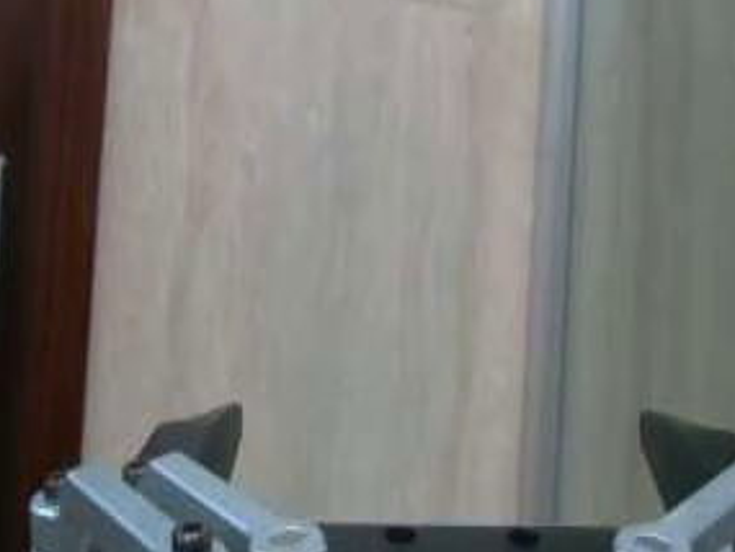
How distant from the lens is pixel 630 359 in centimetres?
95.0

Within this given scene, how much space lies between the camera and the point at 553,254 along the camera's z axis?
38.80 inches

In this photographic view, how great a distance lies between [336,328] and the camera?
93.8cm

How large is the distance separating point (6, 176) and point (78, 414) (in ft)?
0.723

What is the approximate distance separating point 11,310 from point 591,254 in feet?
2.121

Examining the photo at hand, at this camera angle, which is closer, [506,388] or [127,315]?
[127,315]

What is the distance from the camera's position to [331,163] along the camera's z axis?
36.50 inches

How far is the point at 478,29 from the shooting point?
0.972 metres

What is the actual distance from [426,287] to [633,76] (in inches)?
11.76

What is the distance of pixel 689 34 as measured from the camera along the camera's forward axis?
85.9cm

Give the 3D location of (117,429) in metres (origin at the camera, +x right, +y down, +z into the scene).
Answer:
(-0.252, 0.113, 0.877)

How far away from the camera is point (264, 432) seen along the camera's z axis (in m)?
0.921

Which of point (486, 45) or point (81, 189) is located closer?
point (81, 189)

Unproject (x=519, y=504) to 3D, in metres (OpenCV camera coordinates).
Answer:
(0.180, 0.199, 1.011)

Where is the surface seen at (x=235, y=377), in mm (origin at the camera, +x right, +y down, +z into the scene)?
(-138, 78, 908)

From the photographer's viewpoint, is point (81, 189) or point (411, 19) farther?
point (411, 19)

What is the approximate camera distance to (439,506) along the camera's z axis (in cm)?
98.7

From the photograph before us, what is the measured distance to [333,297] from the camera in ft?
3.068

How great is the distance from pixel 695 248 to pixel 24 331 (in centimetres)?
66.3

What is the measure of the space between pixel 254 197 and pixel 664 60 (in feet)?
1.525

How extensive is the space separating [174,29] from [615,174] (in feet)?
1.669
